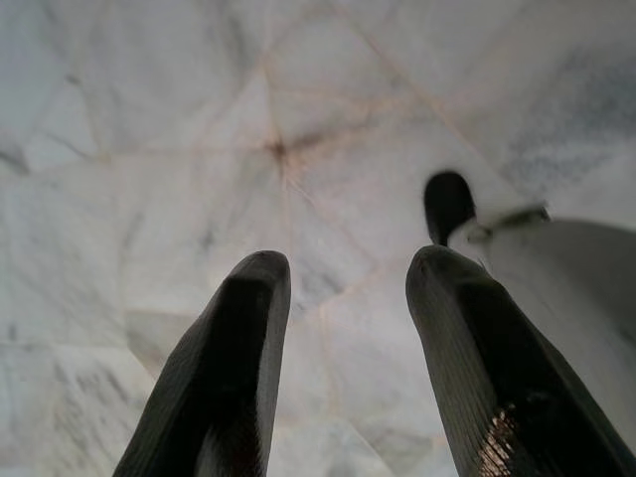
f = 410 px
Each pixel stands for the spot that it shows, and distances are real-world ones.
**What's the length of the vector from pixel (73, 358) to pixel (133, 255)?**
0.324 meters

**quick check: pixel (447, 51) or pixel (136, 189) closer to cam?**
Pixel (447, 51)

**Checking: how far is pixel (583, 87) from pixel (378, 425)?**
0.638 meters

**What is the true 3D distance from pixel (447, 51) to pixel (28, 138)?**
0.902 meters

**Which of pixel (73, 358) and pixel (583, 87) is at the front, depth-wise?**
Pixel (583, 87)

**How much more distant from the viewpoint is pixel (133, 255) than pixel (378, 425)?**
0.122 meters

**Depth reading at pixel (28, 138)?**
0.901 meters

